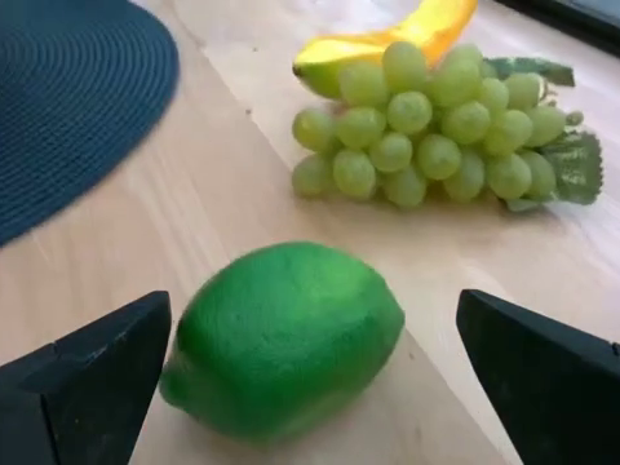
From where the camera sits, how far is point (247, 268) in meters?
0.110

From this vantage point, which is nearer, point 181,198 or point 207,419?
point 207,419

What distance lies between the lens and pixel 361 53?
0.695 ft

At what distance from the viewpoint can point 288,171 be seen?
0.205 m

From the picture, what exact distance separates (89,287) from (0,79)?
172mm

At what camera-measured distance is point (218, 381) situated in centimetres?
9.6

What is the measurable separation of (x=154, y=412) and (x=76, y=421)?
64 mm

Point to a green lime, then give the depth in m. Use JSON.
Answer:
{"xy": [284, 332], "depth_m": 0.095}

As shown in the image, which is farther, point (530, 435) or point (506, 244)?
point (506, 244)

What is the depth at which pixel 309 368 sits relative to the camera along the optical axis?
3.75 inches

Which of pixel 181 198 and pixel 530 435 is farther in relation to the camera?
pixel 181 198

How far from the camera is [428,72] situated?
0.178 m

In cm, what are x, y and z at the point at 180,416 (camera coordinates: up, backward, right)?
(-5.5, -12.0, -3.9)

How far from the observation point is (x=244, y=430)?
0.100m

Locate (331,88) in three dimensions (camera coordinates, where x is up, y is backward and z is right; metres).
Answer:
(0.071, -0.207, 0.010)

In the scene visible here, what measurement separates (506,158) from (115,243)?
0.167 metres

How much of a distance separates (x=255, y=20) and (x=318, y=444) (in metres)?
0.318

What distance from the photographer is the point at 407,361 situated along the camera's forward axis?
14.3cm
